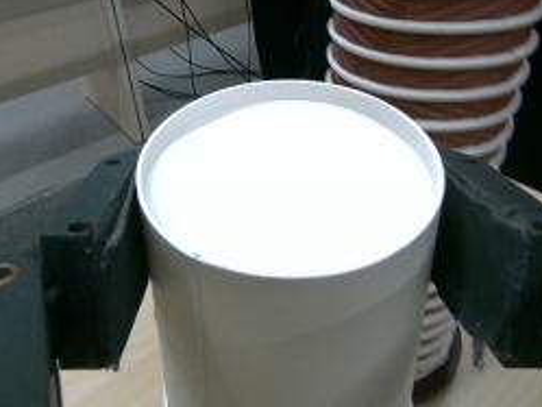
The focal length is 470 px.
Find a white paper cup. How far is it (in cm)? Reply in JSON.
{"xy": [290, 170], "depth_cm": 9.1}
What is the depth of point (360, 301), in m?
0.073
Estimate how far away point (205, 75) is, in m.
2.029
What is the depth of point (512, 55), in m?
0.181
